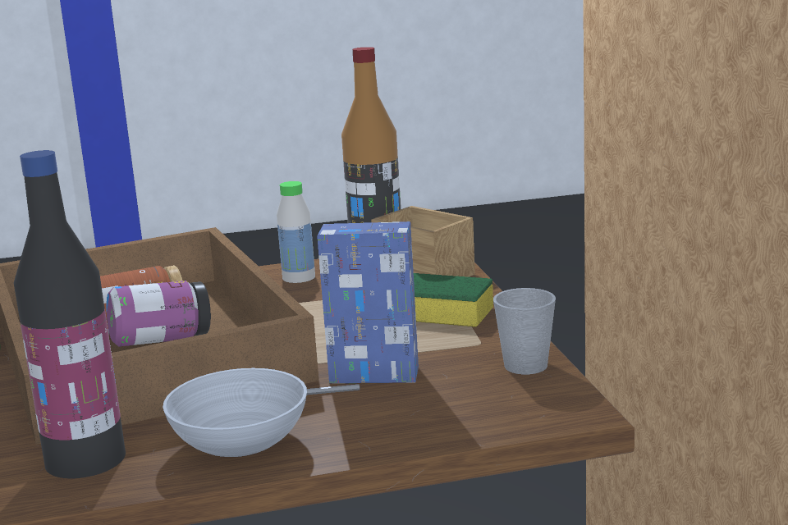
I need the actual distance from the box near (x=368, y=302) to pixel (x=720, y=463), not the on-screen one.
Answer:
0.51 m
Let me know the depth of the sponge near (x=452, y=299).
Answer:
1.37 m
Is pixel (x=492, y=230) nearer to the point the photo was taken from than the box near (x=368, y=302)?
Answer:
no
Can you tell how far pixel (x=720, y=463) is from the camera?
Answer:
1.40 m
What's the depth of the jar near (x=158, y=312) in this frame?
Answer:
1.33 m
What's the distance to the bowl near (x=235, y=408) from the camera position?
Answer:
1.17 m
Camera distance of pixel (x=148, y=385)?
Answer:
1.18 m
